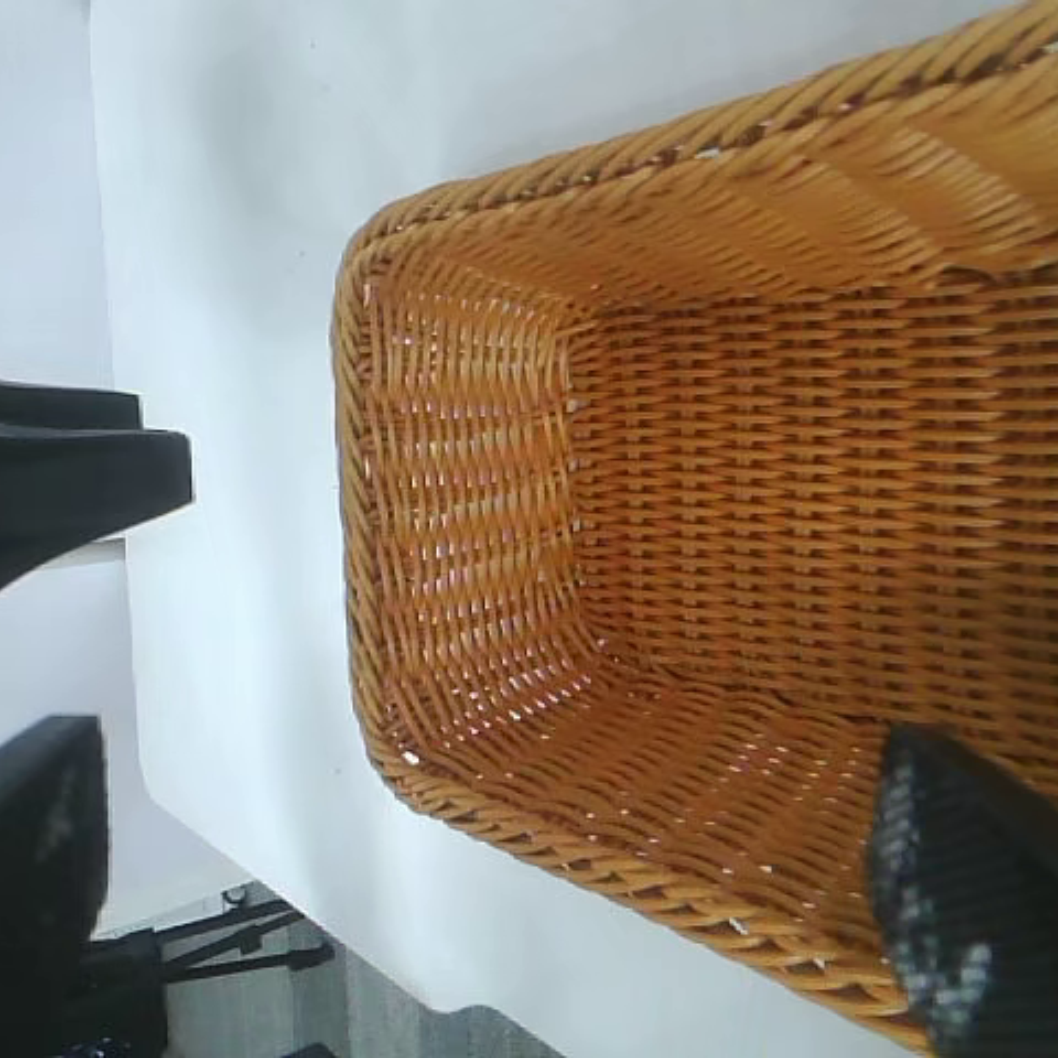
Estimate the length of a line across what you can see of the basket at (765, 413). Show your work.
Actual span ≈ 17.7 cm
Edges: (762, 95), (762, 970)
Apparent span = 970 - 95 = 875 px
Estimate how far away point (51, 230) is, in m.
0.737
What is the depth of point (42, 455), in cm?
27.1
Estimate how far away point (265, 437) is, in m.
0.585
